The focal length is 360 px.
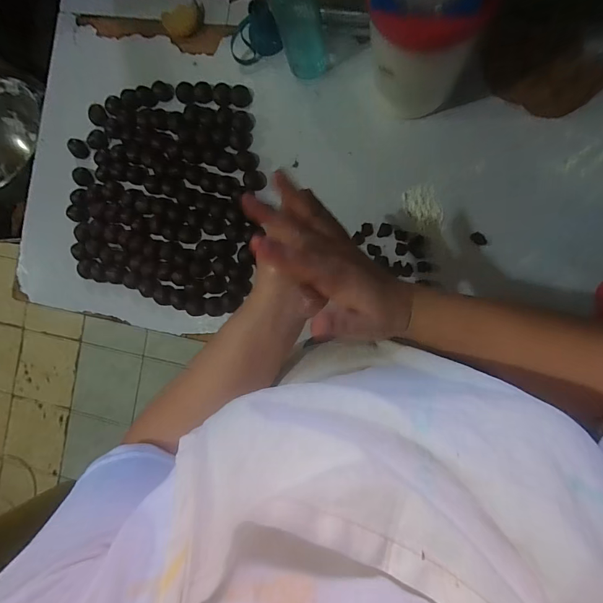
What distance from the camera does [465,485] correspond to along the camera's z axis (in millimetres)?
178

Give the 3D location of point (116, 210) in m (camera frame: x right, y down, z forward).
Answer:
(-0.378, -0.184, 0.743)

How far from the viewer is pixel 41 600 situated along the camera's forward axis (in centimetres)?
17.1

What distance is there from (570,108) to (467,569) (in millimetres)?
701

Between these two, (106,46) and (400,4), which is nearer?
(400,4)

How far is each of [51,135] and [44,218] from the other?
168 mm

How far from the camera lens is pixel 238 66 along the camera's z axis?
70.0 centimetres

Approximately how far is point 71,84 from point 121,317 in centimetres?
47.7

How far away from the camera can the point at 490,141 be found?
622 millimetres

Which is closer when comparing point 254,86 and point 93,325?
point 254,86

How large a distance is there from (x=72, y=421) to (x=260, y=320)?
1.797m

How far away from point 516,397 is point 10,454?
234.0 cm

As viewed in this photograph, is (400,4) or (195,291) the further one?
(195,291)

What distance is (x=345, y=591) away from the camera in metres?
0.159

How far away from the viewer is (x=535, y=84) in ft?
1.910

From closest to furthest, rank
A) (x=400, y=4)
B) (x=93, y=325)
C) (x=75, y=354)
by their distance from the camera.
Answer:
(x=400, y=4), (x=93, y=325), (x=75, y=354)

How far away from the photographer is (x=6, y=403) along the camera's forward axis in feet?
5.803

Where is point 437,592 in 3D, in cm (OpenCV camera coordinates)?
(5.7, 12.3, 14.9)

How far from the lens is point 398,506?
168 millimetres

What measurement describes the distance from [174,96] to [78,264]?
38.8 cm

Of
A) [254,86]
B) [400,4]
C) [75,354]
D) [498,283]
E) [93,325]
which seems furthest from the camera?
[75,354]

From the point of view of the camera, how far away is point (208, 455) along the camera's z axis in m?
0.219

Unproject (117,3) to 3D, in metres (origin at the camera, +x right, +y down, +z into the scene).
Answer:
(-0.371, -0.599, 0.745)
